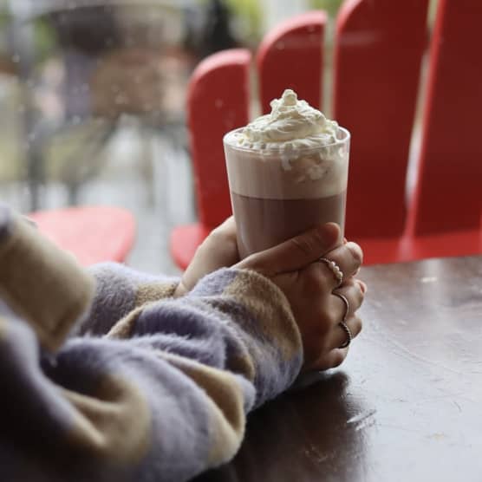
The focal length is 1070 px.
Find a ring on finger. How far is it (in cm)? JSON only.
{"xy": [334, 270], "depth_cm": 70.7}
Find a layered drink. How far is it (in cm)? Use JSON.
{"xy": [286, 174], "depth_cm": 69.9}
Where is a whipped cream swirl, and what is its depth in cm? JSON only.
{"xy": [289, 127], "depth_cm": 69.9}
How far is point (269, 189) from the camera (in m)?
0.710
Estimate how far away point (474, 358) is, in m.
0.716
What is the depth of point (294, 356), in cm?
66.7
